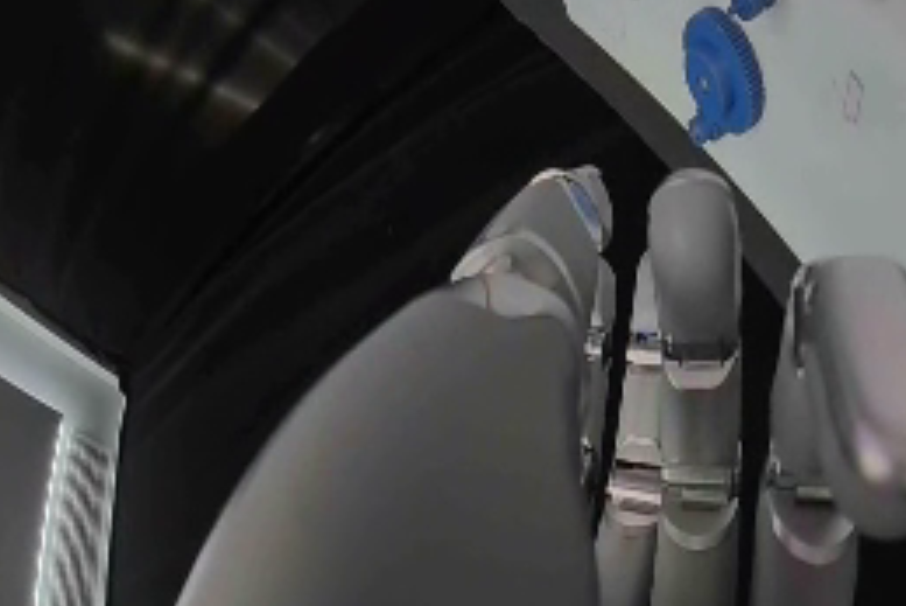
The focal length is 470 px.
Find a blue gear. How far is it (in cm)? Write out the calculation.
Pixel: (725, 82)
Edges: (718, 11), (729, 129)
Apparent span = √((729 − 718)² + (129 − 11)²) = 119 px
Physical span ≈ 5.1 cm
Distance = focal length × physical span ÷ apparent span = 470 × 5.1 ÷ 119 = 20.1 cm
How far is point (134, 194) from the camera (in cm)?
99.6
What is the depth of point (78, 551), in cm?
106.1
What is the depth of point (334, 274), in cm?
104.4
